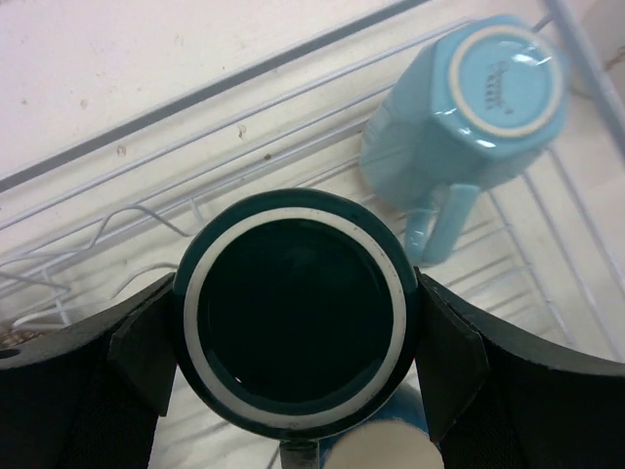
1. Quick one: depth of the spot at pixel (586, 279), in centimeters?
~27.5cm
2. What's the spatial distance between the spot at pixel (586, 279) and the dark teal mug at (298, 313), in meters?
~0.253m
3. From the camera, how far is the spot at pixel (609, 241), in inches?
~10.9in
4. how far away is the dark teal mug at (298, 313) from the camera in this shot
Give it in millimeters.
~122mm
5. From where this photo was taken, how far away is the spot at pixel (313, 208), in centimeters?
~11.8cm
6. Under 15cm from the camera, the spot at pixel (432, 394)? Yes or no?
Yes
